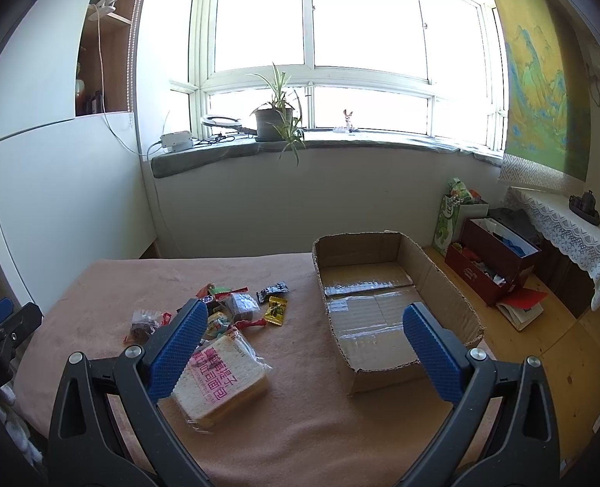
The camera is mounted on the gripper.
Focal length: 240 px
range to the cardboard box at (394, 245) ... 0.41 m
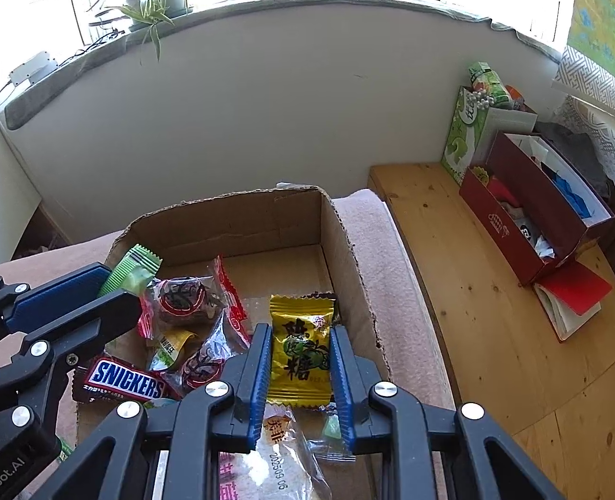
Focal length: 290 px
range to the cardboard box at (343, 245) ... 0.18 m
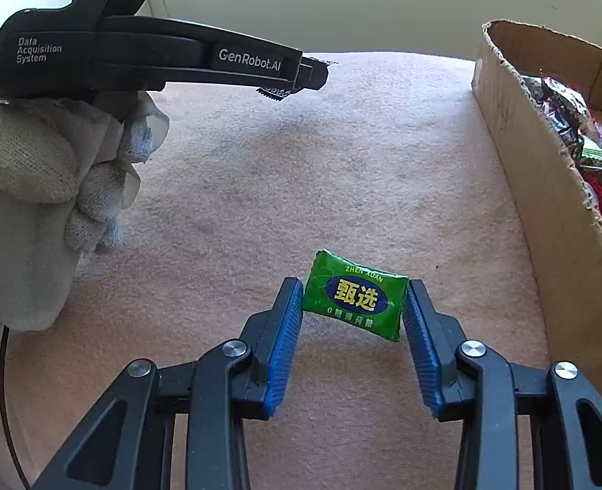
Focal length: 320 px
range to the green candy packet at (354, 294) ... 0.11 m
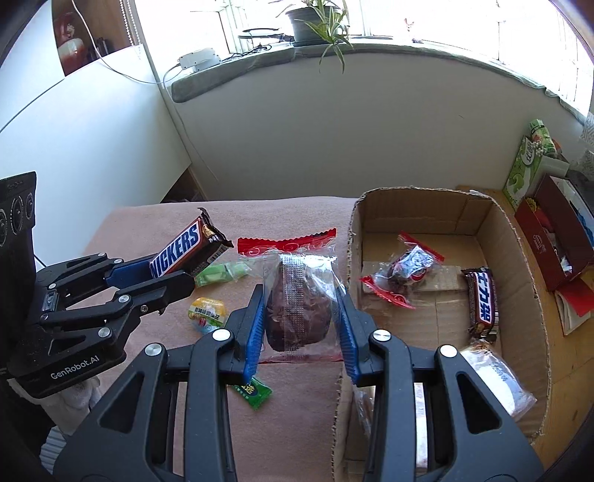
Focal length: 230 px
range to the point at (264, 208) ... 0.32 m
